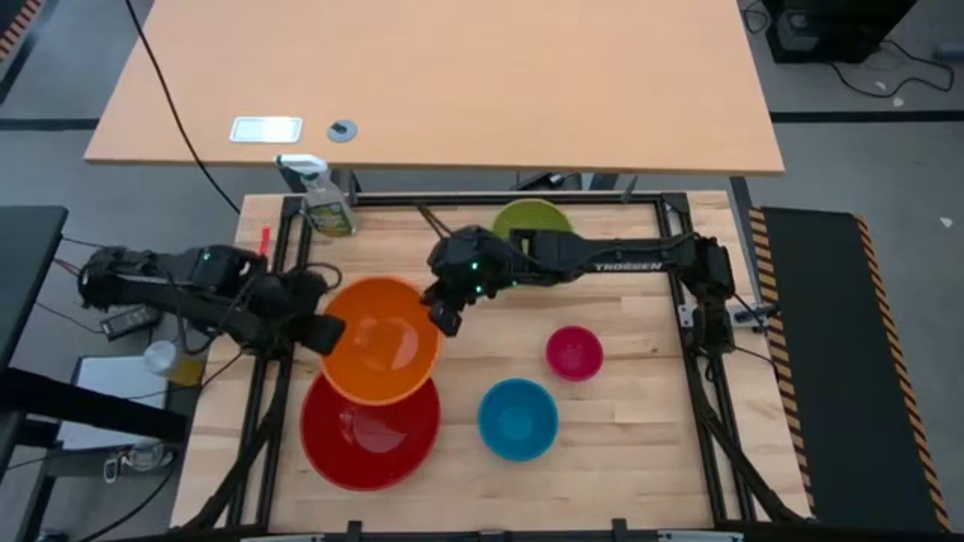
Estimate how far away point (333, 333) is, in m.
0.733
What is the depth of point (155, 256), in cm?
66.9
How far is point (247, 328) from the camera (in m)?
0.883
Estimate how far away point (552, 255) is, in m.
0.664
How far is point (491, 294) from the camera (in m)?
0.744
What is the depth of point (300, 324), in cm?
75.8
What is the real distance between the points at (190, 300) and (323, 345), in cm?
29.5
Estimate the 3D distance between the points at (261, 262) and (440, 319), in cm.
26.7
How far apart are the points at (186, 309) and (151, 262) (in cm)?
18.5
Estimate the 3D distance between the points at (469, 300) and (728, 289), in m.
0.382
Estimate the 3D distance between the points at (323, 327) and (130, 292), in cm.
32.2
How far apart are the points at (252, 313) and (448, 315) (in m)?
0.288
